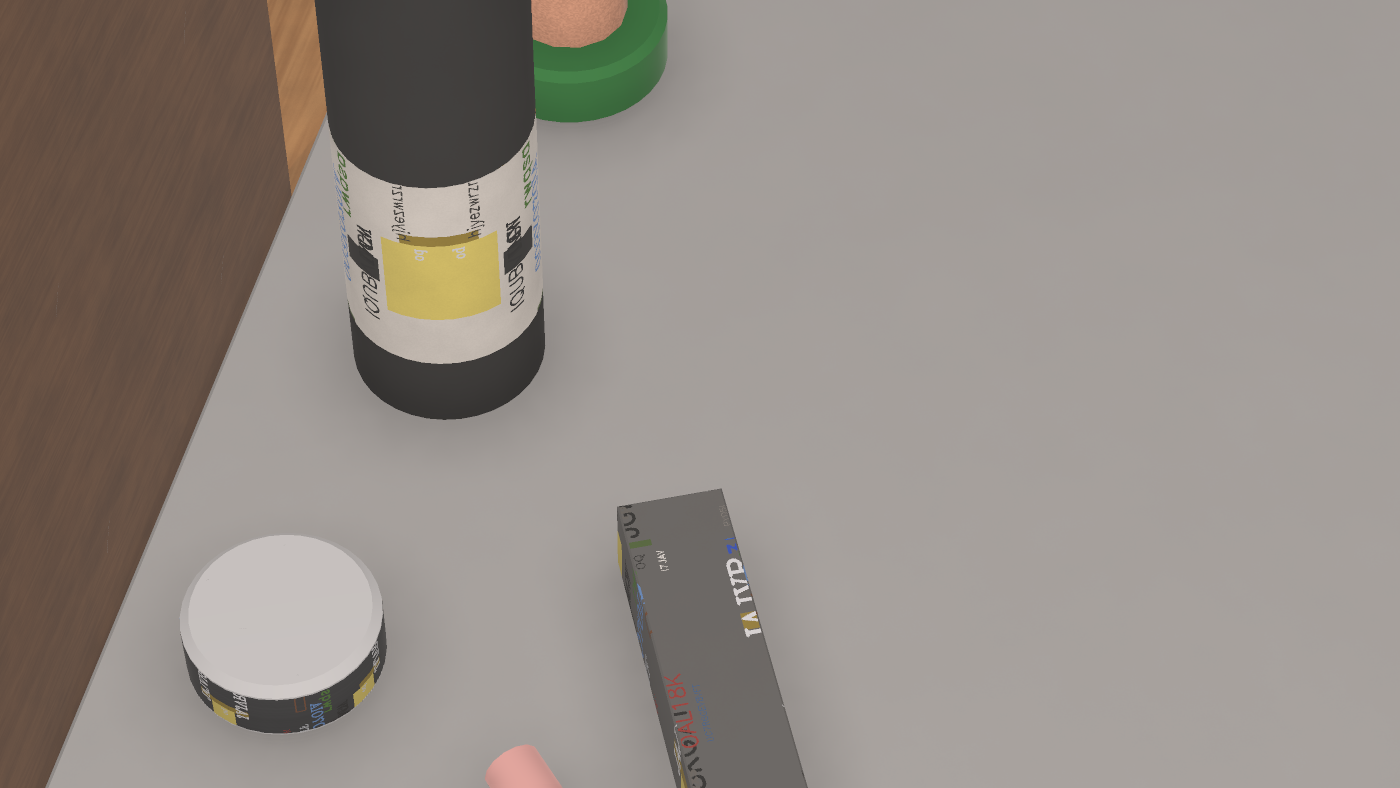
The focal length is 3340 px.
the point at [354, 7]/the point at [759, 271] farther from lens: The point at [759, 271].
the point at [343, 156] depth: 1.40 metres.
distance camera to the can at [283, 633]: 1.39 metres.
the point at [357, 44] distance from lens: 1.33 metres.
